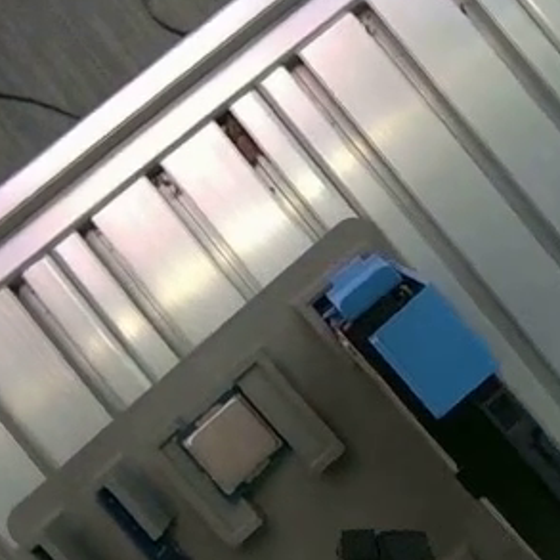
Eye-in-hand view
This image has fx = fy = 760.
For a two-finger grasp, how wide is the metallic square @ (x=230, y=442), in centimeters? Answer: 3.2 cm
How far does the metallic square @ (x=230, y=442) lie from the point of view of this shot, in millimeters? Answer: 321 mm
